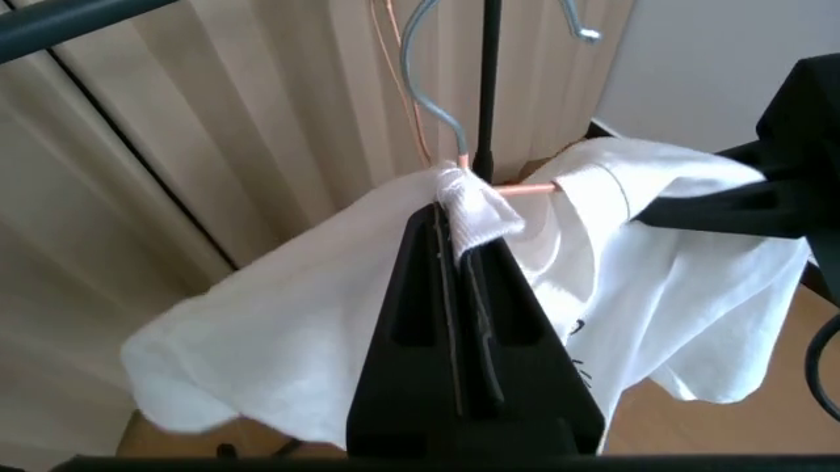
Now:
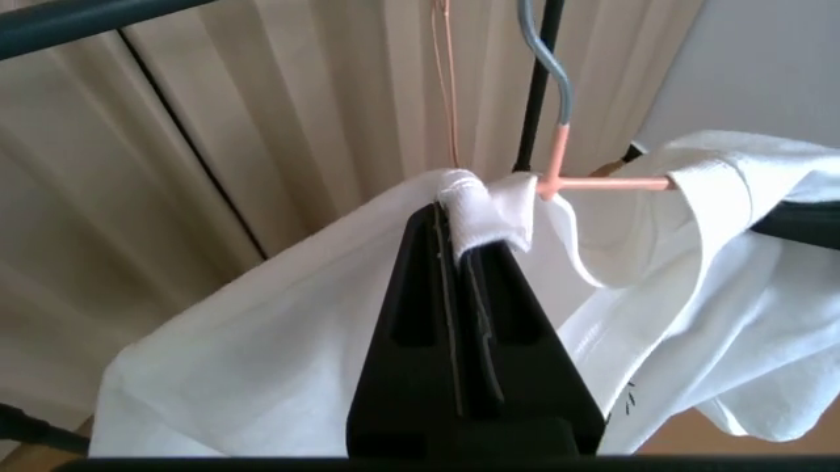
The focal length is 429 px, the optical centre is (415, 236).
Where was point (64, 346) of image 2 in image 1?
[35, 392]
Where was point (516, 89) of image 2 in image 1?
[473, 80]
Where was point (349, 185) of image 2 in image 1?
[317, 192]
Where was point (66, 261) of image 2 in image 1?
[25, 303]
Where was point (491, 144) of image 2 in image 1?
[455, 137]
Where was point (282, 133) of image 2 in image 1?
[242, 145]
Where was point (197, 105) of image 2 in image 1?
[148, 125]
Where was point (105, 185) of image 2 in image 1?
[59, 218]
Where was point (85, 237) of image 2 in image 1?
[44, 275]
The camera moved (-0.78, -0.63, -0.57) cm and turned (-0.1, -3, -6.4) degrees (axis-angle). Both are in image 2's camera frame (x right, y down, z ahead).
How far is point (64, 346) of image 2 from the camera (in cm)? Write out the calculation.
In image 1: (35, 392)
Lens distortion: small
With the camera's turn undone = (35, 392) rotated by (0.1, 3, 6.4) degrees = (59, 344)
Shift in x = 59 - 64 = -5 px, too small to triangulate
Depth by eye ~ 100.4 cm
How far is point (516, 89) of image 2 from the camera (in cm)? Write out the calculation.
In image 1: (473, 80)
Lens distortion: small
With the camera's turn undone = (473, 80) rotated by (0.1, 3, 6.4) degrees = (513, 86)
Shift in x = 513 - 516 = -3 px, too small to triangulate
Depth by eye ~ 104.9 cm
